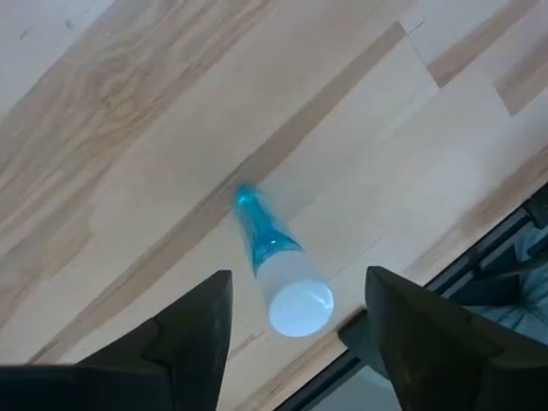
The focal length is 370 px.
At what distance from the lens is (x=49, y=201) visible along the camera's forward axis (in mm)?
176

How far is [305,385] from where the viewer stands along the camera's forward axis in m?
0.249

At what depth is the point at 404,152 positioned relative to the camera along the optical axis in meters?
0.207

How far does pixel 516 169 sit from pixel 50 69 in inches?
10.11

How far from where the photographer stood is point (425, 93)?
198mm

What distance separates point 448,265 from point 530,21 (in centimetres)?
14.5

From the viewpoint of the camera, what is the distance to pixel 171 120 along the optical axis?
0.578ft

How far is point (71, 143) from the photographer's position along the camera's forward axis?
17.0 cm

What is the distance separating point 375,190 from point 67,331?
0.189 metres

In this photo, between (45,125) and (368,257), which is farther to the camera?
(368,257)

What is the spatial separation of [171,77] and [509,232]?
224 millimetres

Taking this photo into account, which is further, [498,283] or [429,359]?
[498,283]

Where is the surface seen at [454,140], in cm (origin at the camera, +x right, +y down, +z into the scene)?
(10.3, -3.7, 21.1)

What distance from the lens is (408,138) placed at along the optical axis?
205 millimetres

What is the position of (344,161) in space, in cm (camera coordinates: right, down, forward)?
(3.8, -2.4, 20.1)

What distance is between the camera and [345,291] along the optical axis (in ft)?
0.753

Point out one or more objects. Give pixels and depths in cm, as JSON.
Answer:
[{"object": "white cap", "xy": [277, 280], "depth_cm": 12.1}]

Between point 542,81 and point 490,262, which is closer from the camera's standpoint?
point 542,81
